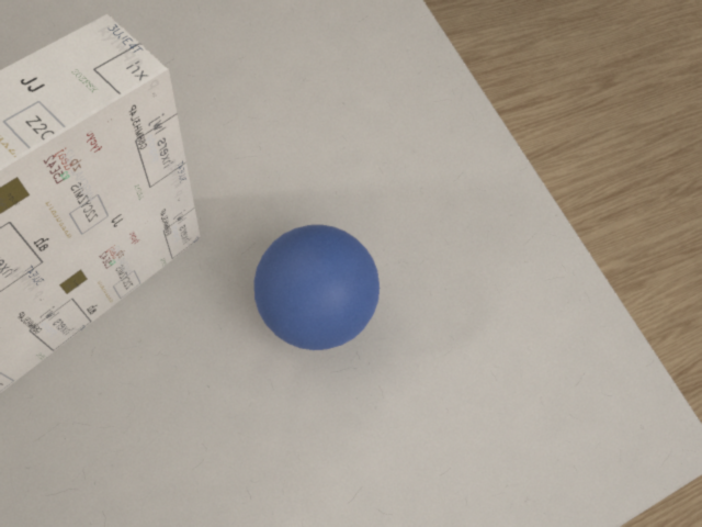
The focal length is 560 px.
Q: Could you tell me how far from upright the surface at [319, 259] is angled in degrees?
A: 84
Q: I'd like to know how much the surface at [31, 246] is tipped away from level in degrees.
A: 90
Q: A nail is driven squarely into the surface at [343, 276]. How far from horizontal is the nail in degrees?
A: 68
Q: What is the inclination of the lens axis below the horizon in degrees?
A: 64
